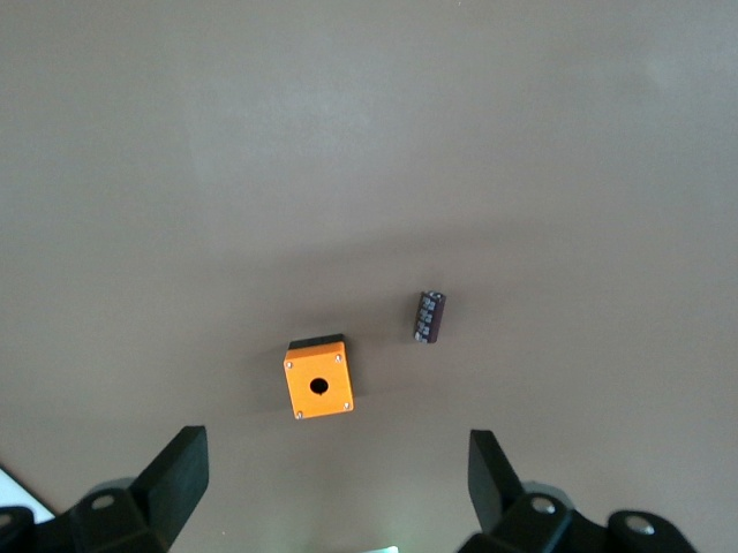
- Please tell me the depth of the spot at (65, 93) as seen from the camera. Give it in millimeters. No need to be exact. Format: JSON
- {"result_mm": 497}
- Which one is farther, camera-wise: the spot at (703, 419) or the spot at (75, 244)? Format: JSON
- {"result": "spot at (703, 419)"}
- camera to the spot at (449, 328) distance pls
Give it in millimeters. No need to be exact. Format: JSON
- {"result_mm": 593}
